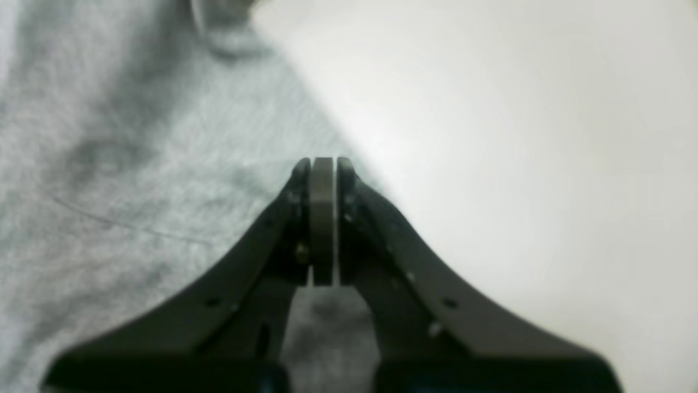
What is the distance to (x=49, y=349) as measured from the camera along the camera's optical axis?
14.1 cm

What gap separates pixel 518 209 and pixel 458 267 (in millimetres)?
43

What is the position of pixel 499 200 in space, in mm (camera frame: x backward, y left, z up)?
(-152, -76, -2)

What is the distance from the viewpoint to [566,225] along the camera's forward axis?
0.15 metres

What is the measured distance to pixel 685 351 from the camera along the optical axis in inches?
5.80

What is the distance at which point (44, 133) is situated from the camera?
5.70 inches

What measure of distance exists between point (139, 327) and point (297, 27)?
0.496ft

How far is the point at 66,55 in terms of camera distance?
146mm

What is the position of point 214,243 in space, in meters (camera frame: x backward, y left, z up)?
(-0.147, 0.067, -0.023)

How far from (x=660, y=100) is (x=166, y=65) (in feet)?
0.86

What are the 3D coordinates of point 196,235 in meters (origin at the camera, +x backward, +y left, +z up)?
(-0.147, 0.076, -0.019)

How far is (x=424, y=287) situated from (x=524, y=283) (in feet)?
0.38

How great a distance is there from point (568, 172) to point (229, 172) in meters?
0.17

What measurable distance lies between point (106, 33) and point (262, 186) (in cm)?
11.0

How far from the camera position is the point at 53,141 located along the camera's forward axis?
0.476 feet

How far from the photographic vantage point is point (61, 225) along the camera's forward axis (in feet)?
0.47

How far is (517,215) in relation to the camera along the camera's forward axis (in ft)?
0.50

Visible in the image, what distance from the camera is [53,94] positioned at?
0.14 meters
